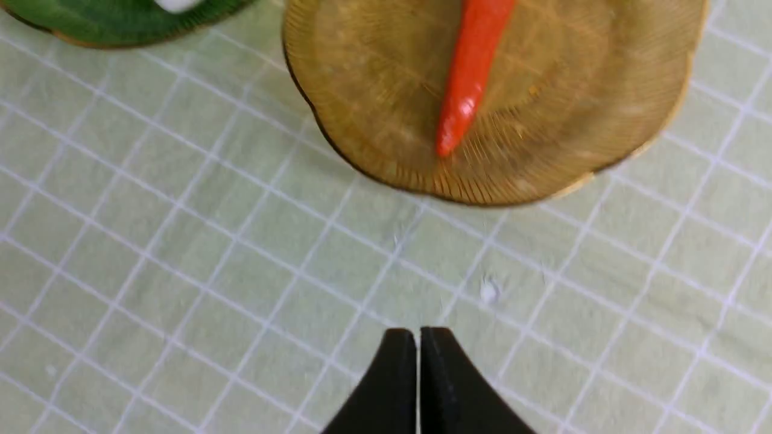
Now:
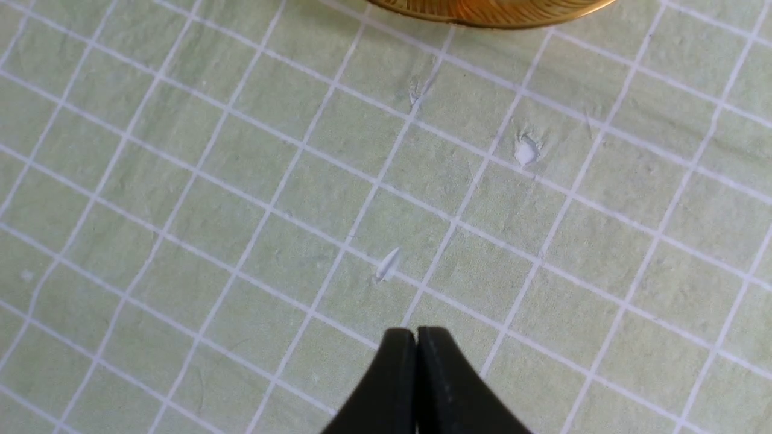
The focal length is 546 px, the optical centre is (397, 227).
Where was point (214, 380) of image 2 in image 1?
out of view
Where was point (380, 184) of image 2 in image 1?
[364, 310]
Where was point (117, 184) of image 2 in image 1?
[135, 295]
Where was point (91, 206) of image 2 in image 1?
[111, 312]
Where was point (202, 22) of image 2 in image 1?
[220, 161]
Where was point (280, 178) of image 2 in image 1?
[278, 299]
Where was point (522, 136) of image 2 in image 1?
[487, 279]
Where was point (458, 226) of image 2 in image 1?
hidden
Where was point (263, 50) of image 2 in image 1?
[271, 190]
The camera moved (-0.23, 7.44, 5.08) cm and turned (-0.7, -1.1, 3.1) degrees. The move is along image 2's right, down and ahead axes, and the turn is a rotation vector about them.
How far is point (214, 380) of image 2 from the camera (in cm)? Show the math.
Match in image 1: out of view, so can't triangulate
Depth ~ 29.9 cm
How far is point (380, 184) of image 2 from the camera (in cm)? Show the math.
Match in image 1: (364, 310)
Lens distortion: small
With the camera's turn undone = (364, 310) rotated by (0.7, 1.1, -3.1) degrees = (379, 304)
Shift in y = 304 - 184 = 120 px
Pixels from centre = 304 - 227 = 77 px
Depth = (focal length * move down - pixels from centre * move ahead) / shift = (546 * 7.44 - 77 * 5.08) / 120 = (4062.24 - 391.16) / 120 = 3671.08 / 120 = 30.6 cm
